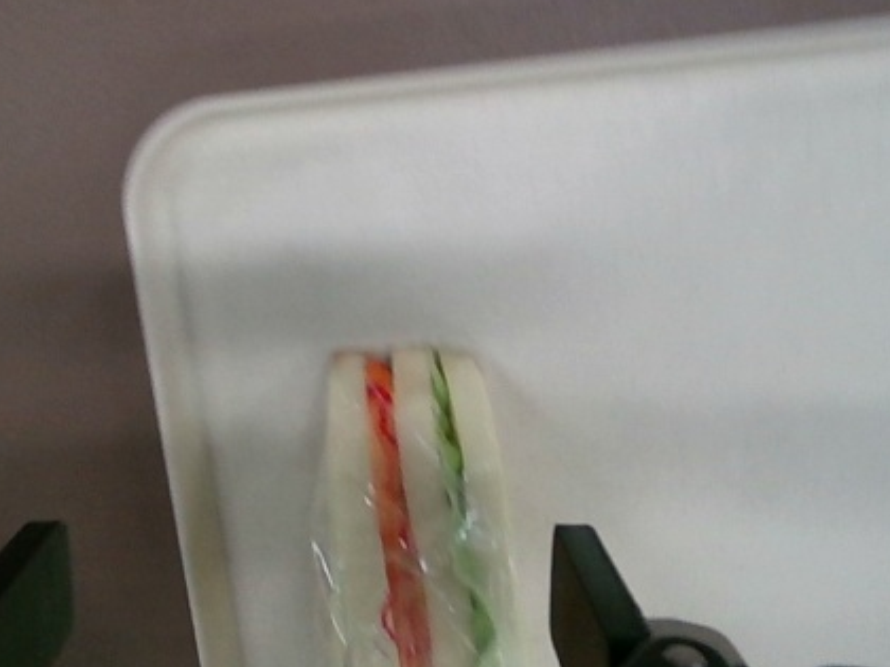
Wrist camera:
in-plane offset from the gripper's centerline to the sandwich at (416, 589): right: 0.023 meters, down: 0.052 meters
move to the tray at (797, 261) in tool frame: right: 0.140 meters, up: 0.040 meters, forward: 0.093 meters
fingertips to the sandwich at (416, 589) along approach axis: 0.066 meters
